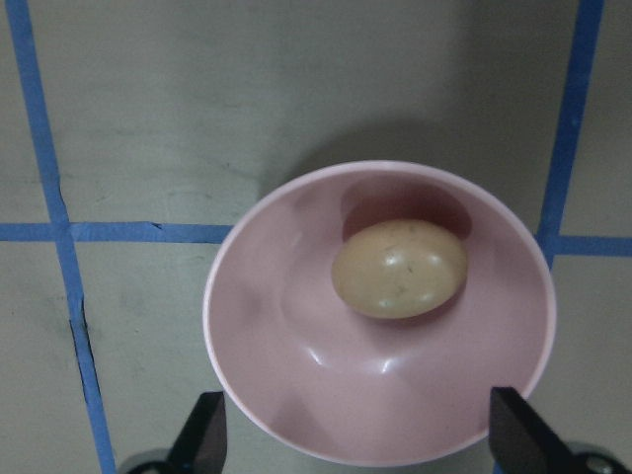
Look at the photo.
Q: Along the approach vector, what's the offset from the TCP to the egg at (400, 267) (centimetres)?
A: approx. 3.8 cm
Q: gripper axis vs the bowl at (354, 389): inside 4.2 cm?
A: yep
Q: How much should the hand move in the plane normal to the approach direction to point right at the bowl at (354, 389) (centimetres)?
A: 0.5 cm to the right and 2.3 cm down
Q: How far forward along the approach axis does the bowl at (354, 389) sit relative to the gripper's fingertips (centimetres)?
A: approx. 6.2 cm
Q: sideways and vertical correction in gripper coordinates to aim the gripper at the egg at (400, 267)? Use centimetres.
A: 2.2 cm to the right and 4.2 cm up
